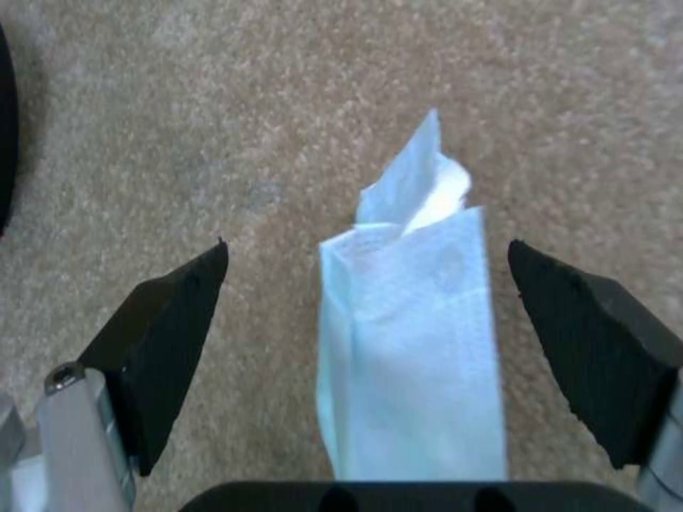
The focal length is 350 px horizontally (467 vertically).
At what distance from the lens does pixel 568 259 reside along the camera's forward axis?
0.128 meters

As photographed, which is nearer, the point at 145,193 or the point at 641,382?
the point at 641,382

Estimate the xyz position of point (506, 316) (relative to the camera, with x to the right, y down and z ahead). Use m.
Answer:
(0.061, 0.018, 0.129)

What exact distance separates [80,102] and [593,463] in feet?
1.027

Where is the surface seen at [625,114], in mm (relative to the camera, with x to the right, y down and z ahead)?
(110, -40, 133)

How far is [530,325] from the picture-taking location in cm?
12.7

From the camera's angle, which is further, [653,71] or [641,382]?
[653,71]

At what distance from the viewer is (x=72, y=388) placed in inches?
2.66

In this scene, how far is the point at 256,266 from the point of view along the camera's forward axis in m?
0.164

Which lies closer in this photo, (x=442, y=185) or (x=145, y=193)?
(x=442, y=185)

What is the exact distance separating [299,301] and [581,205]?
0.382 ft

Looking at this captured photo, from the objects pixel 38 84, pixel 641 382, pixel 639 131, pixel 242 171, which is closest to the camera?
pixel 641 382

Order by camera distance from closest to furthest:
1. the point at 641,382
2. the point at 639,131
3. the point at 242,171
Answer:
the point at 641,382, the point at 639,131, the point at 242,171

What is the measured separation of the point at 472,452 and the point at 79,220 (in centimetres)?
23.0

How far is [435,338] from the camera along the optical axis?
0.415 feet

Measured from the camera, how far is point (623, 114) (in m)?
0.134

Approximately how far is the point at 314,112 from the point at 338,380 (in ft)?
0.330

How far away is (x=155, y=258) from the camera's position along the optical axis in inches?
7.17

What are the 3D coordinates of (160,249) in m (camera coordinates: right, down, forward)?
(-0.096, -0.001, 0.183)

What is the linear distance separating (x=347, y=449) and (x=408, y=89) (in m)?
0.122

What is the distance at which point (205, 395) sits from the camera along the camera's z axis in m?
0.156

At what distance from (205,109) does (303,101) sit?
0.061 m

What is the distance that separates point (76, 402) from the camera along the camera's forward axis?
0.216 feet
